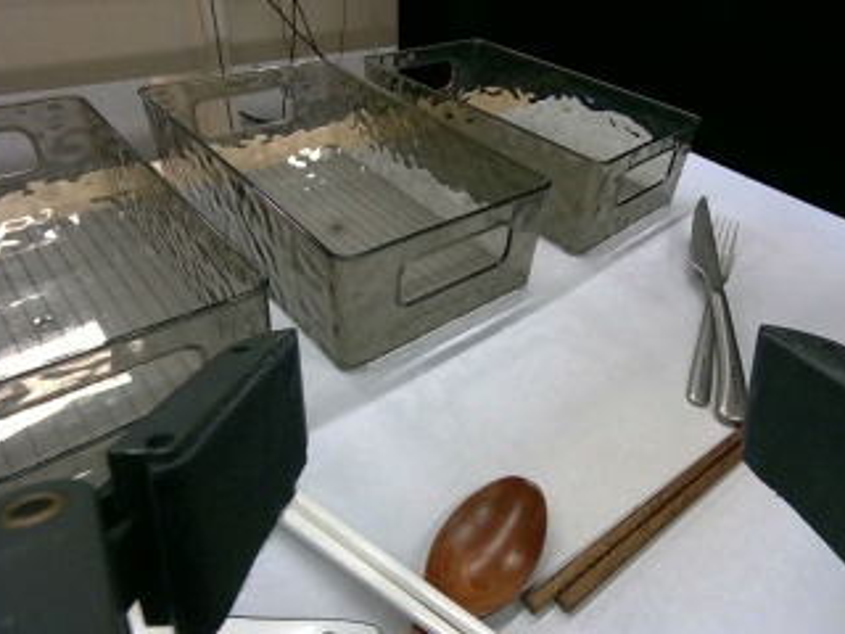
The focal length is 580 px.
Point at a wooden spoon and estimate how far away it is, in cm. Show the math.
Position in the image: (487, 548)
Opposite edges: (455, 599), (532, 482)
Apparent size = √((532 - 455)² + (599 - 482)²) = 140 px
True size ≈ 5.8 cm
Depth = focal length · true size / apparent size = 580 · 5.8 / 140 = 24.0 cm
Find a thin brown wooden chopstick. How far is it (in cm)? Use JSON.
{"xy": [545, 590], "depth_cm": 23.2}
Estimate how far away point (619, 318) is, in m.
0.379
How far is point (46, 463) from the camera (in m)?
0.214
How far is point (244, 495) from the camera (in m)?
0.072
